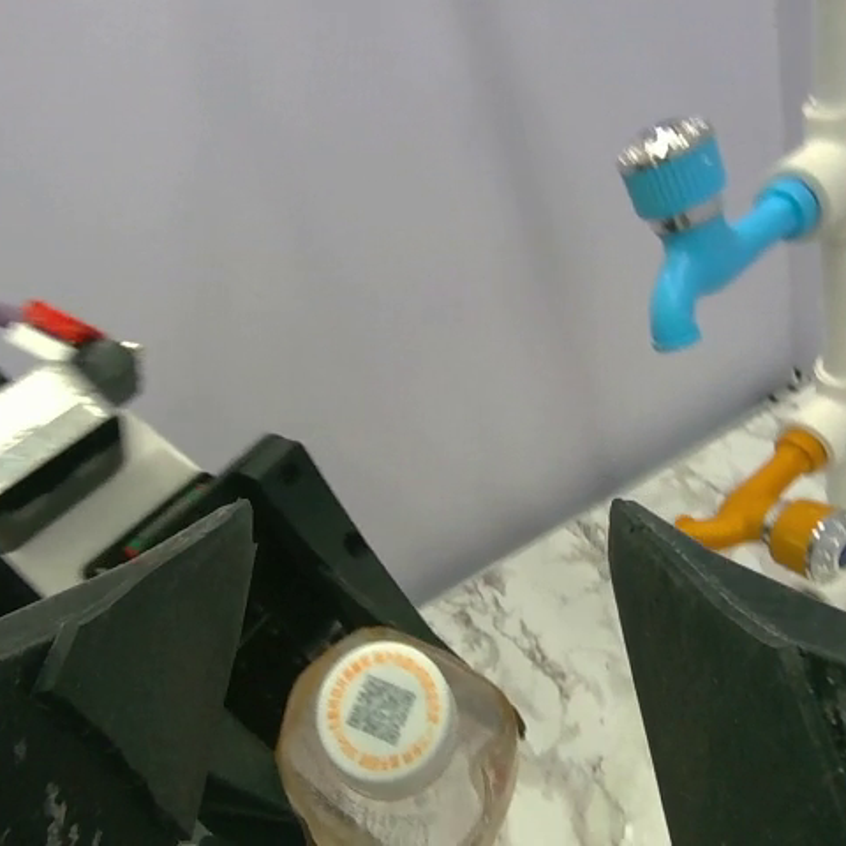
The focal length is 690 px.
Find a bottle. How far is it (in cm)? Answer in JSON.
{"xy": [397, 744], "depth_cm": 14.2}
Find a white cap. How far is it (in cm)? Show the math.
Pixel: (385, 704)
Edge pixels: (339, 659), (434, 775)
Size in pixels = √((434 − 339)² + (775 − 659)²) = 150 px
Real size ≈ 3.1 cm
Depth = focal length × real size / size in pixels = 690 × 3.1 / 150 = 14.3 cm
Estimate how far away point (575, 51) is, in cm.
58.3
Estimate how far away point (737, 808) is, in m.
0.08
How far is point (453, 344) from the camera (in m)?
0.67
